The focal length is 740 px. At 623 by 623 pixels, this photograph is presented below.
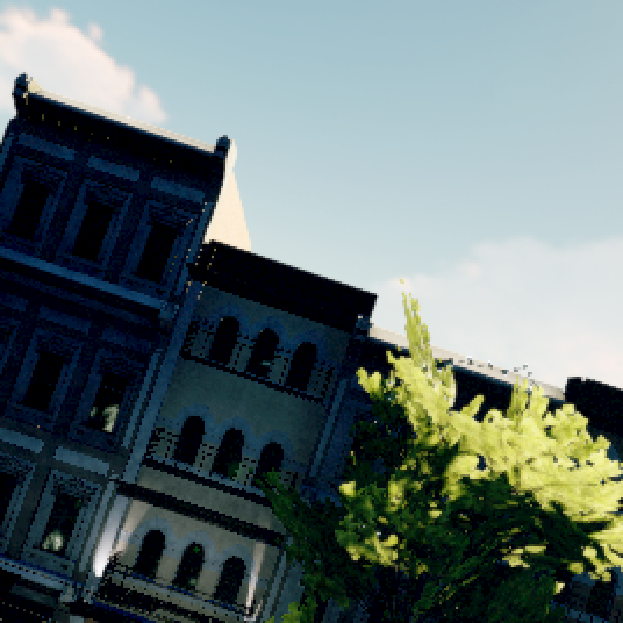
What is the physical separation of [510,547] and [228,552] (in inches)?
283

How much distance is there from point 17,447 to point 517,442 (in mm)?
12053

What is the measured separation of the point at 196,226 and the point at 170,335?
8.71 feet

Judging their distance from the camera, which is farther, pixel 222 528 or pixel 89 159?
pixel 89 159

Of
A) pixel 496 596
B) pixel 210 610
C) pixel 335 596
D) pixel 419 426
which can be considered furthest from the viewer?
pixel 210 610

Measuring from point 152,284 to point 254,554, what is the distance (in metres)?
6.78

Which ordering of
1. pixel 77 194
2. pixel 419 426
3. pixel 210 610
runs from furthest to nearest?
pixel 77 194 > pixel 210 610 > pixel 419 426

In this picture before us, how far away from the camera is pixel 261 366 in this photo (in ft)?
58.1

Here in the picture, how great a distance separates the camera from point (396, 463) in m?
13.0

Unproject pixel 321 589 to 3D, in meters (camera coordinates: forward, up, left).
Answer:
(12.23, -4.76, -0.17)

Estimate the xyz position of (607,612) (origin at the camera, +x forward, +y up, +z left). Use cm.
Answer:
(1678, -705, -688)

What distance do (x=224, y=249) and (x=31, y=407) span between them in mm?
5957

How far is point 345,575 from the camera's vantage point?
13474 millimetres

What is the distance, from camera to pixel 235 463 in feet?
51.9

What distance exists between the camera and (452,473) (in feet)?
35.5

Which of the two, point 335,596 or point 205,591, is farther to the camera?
point 205,591

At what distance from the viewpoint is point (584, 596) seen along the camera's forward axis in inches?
658

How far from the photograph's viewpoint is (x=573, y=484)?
919 cm

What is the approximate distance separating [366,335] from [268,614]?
22.0 feet

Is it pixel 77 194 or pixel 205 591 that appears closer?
pixel 205 591

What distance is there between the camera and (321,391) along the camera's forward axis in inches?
638

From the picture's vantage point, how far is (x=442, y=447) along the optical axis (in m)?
10.3

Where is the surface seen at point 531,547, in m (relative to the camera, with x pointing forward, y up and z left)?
(12.18, -3.99, -3.67)
